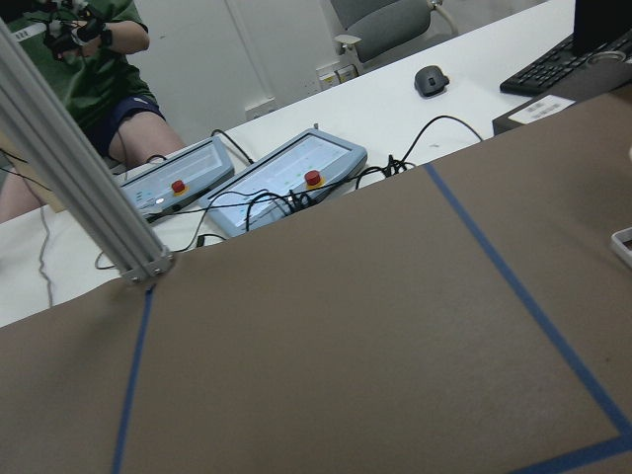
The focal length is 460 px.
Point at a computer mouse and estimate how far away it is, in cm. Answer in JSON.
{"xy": [431, 81], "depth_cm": 99.0}
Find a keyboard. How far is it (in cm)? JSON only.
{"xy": [531, 81], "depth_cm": 85.5}
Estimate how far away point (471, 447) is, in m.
0.319
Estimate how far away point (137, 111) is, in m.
1.415
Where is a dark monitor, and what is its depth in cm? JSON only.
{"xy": [602, 20], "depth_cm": 60.8}
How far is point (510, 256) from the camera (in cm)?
43.9
